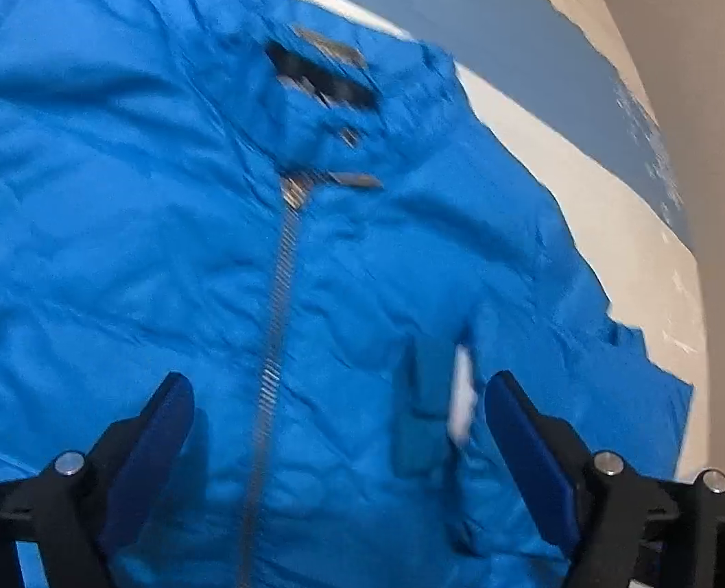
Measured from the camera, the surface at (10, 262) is 105 millimeters away.
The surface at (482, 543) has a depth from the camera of 175 millimeters.
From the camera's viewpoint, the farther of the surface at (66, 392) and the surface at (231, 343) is the surface at (231, 343).
